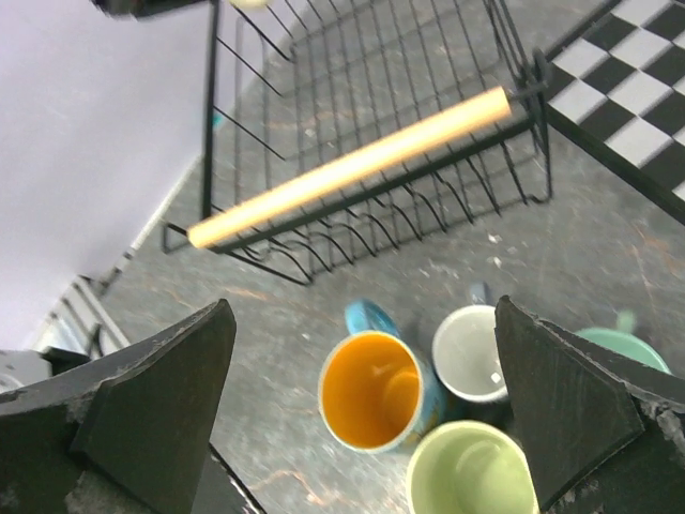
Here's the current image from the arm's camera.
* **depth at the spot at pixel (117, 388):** 8cm
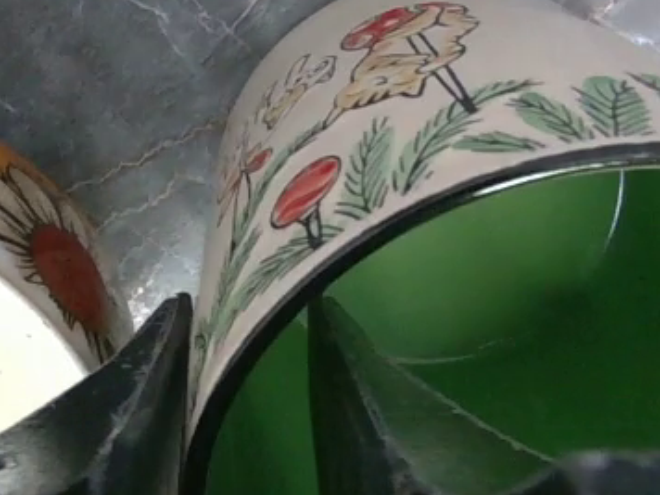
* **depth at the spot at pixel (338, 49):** 14cm
